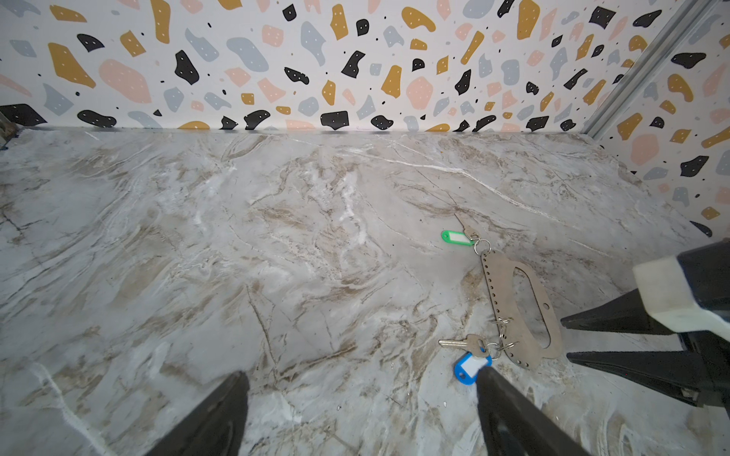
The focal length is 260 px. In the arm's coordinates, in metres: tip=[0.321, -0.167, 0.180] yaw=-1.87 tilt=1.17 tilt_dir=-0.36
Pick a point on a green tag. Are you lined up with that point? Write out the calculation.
Green tag: at (452, 236)
Where the gripper would land, going straight down: (331, 435)
Offset right in the image ≈ 0.163 m
Offset up in the image ≈ 0.221 m
Image right, in the arm's axes = (cos(yaw), sin(yaw)) = (cos(-1.87), sin(-1.87)) = (-0.295, -0.956)
Image up, in the arm's axes = (-sin(yaw), cos(yaw)) = (0.956, -0.295)
Move = offset right × image right + offset up × image up = 0.163 × (-0.295, -0.956) + 0.221 × (0.956, -0.295) = (0.163, -0.221) m
Target = tip + move = (0.321, -0.167) + (0.163, -0.221) = (0.484, -0.388) m
Length of the move = √(0.163² + (-0.221)²) = 0.275 m
Lined up (within 0.02 m)? 0.275 ≥ 0.02, so no
